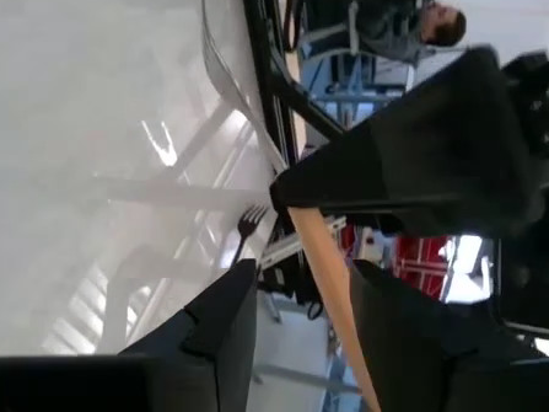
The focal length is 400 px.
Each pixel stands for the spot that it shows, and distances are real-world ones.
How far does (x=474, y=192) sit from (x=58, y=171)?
0.23 metres

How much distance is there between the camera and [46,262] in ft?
0.81

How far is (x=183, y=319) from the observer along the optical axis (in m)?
0.07

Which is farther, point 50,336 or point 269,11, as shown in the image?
point 269,11

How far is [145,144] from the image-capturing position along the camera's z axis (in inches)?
13.00

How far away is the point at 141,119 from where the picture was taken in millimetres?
319

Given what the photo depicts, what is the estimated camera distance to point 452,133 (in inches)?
5.59

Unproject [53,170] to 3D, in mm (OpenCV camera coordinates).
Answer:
(-137, -22, 242)

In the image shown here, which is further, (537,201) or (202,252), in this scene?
(202,252)

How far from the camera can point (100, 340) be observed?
31.3 cm

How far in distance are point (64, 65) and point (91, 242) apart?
0.12 metres

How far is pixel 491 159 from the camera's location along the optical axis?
134 millimetres

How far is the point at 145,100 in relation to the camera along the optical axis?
0.32 m

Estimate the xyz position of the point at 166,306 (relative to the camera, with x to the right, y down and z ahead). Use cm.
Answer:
(-11.2, 10.4, 40.9)

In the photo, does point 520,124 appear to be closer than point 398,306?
No

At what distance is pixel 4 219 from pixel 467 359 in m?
0.24

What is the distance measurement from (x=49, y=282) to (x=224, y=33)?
317mm

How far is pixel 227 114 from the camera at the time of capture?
480 millimetres

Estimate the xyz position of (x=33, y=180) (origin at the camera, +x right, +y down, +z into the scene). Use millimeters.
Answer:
(-141, -15, 229)

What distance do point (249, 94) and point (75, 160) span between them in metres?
0.32

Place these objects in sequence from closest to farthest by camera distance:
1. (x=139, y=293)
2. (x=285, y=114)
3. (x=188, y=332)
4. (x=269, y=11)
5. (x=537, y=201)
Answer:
(x=188, y=332), (x=537, y=201), (x=139, y=293), (x=269, y=11), (x=285, y=114)

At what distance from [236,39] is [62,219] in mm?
316

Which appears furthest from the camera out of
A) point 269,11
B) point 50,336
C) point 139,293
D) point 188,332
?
point 269,11
